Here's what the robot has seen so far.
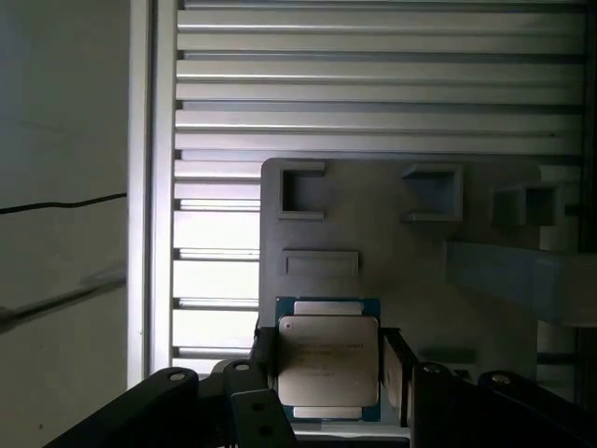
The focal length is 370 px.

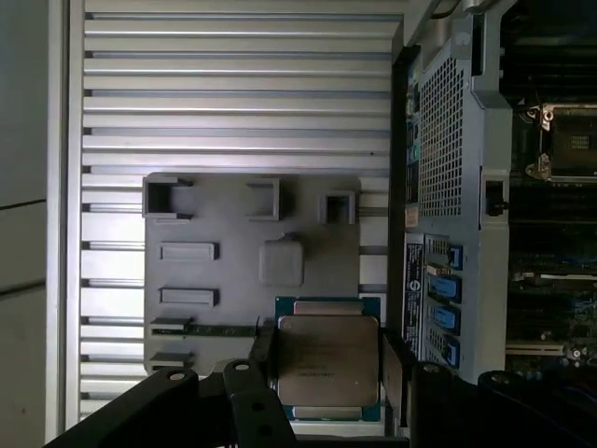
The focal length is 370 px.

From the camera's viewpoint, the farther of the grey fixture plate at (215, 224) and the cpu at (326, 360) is the grey fixture plate.
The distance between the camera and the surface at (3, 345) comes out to 125 cm.
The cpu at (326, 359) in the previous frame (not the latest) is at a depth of 15 cm.
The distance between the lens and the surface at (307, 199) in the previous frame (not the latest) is 29 cm.
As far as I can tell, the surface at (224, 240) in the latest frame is 37 cm from the camera.
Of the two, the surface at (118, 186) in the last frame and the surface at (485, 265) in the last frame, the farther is the surface at (118, 186) in the last frame.
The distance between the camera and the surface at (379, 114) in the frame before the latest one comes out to 29 cm.
